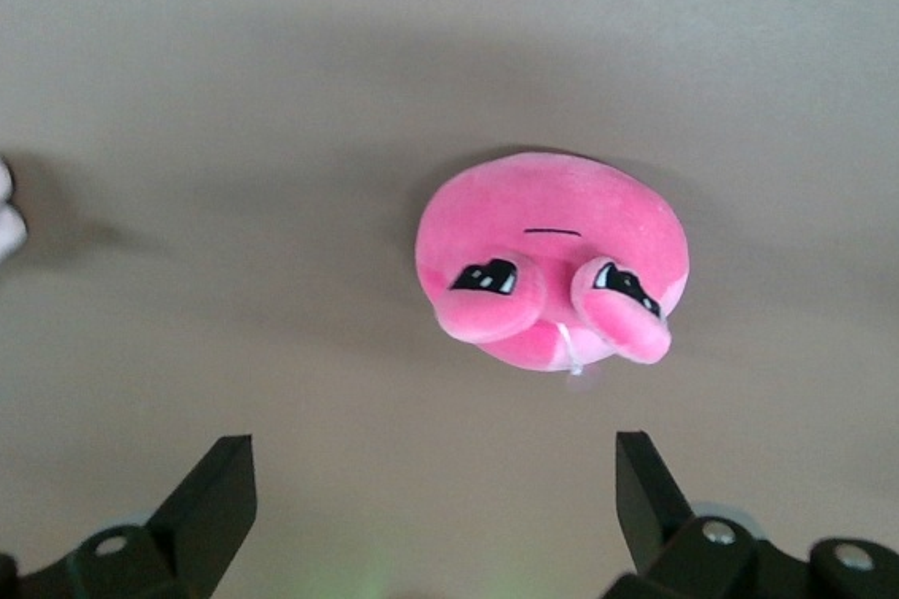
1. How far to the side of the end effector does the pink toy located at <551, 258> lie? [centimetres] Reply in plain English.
Centering the tool tip on the pink toy located at <551, 258> calls for a sideways translation of 5.8 cm to the right.
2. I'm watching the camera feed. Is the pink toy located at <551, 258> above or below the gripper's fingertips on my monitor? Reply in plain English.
In the image, the pink toy located at <551, 258> is above the gripper's fingertips.
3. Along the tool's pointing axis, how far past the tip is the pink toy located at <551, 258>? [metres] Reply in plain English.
The remaining forward travel before the fingers are even with the pink toy located at <551, 258> is 0.203 m.
